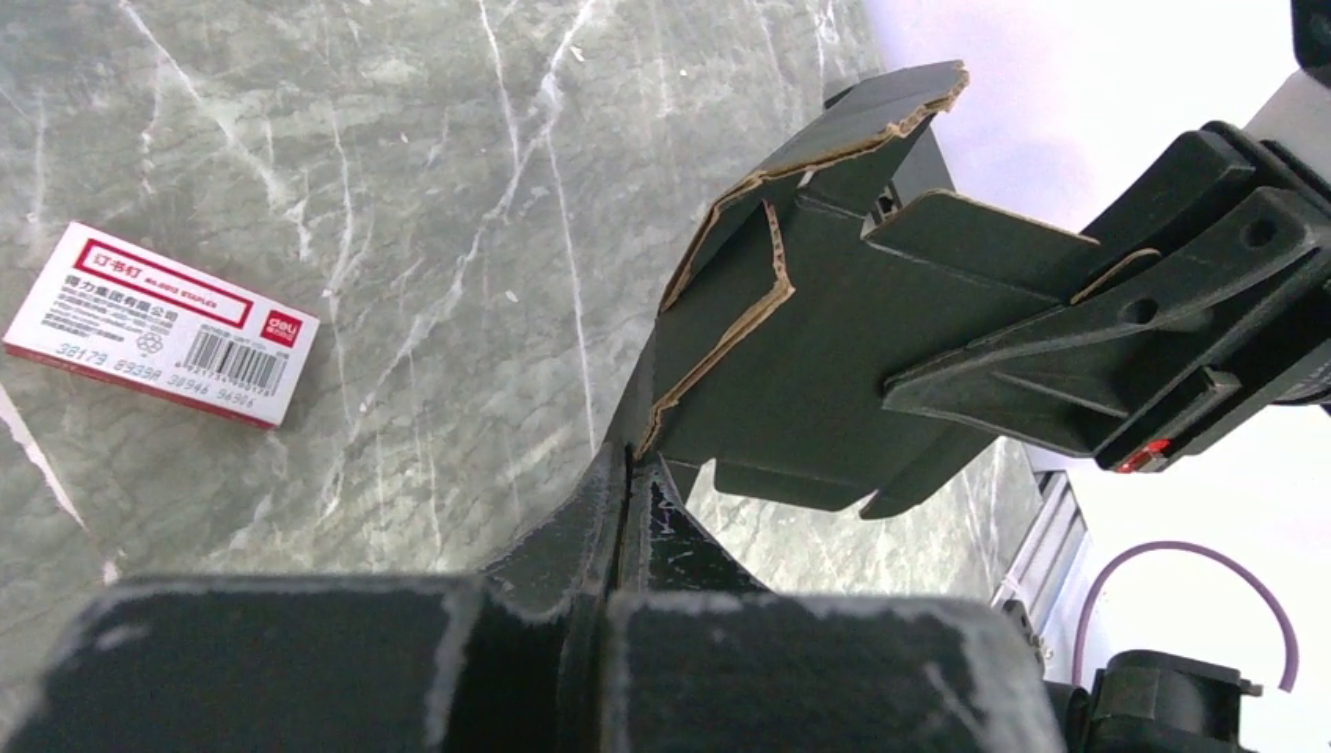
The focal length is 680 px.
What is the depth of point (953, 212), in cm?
19.0
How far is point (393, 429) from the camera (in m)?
0.249
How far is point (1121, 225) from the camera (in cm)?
21.3
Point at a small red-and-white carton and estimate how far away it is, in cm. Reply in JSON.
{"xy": [131, 320], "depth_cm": 19.1}
